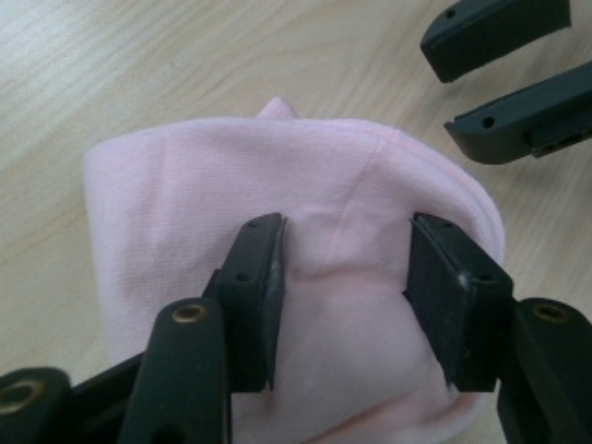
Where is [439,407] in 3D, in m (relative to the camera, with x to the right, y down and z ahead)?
(0.032, 0.042, 0.089)

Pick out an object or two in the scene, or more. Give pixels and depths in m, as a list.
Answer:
- cloth [195, 185]: 0.090 m

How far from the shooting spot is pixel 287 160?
93 mm

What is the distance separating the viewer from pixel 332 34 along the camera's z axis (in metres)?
0.156

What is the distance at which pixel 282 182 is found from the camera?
9.4 cm

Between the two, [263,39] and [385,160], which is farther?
[263,39]

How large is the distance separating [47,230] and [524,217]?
0.150 meters

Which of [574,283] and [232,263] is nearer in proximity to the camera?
[232,263]

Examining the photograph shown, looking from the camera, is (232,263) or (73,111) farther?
(73,111)

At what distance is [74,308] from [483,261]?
10.7cm

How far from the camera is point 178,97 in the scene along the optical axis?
0.143m

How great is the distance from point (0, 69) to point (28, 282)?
8.3 centimetres

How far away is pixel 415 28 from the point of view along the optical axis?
158 millimetres

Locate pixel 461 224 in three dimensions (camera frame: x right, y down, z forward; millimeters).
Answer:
(39, 1, 94)

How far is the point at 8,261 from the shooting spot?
0.392 feet

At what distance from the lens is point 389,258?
0.098m

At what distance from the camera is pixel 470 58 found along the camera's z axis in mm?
129

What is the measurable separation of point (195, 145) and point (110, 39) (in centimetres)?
9.3
